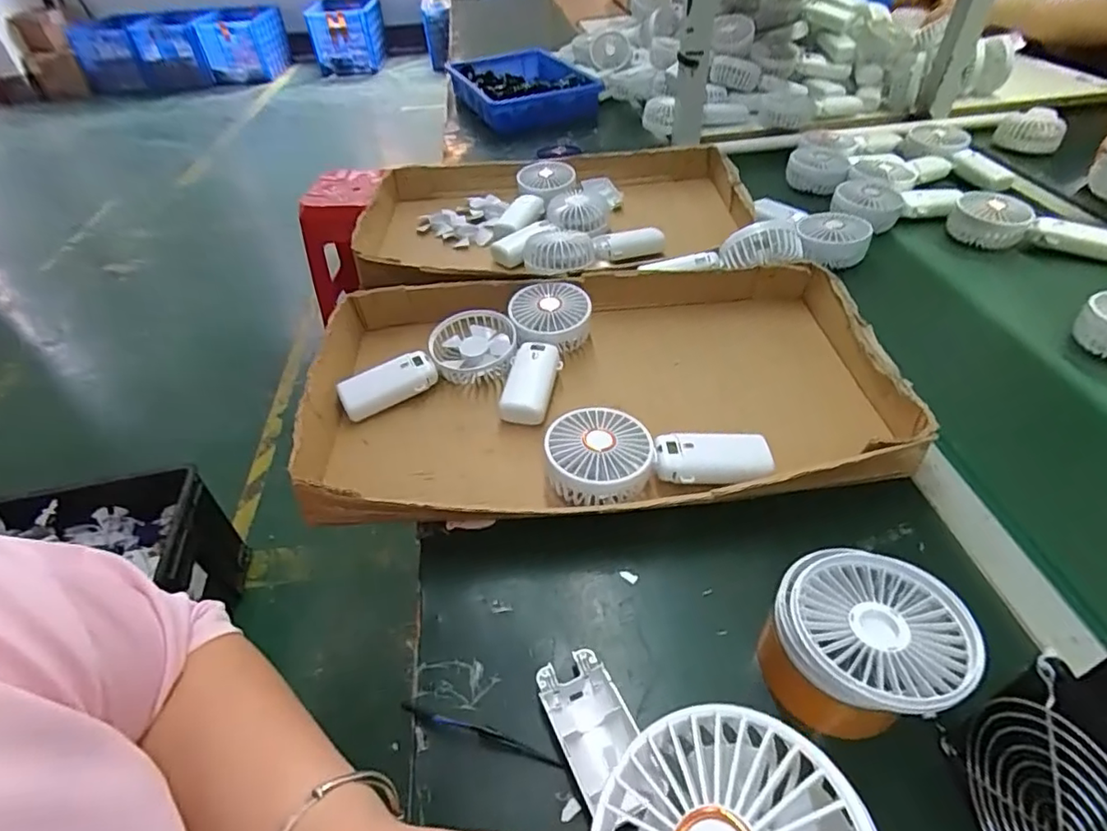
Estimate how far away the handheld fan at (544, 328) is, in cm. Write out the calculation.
Edges: (552, 280), (539, 424)
Actual size ≈ 14.9 cm
Size in pixels = √((552 − 539)² + (424 − 280)²) = 145 px
Focal length ≈ 580 px
Distance from the camera = focal length × actual size ÷ size in pixels = 580 × 14.9 ÷ 145 = 59.6 cm
